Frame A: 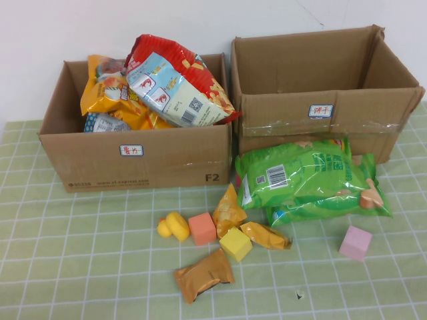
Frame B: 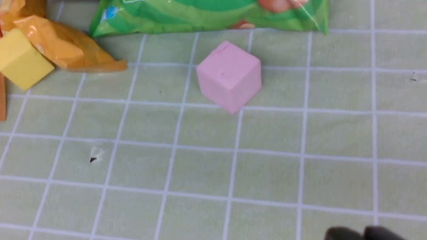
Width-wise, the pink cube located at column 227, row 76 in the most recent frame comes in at 5 cm.
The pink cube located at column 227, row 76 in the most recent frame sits 38 cm from the camera.
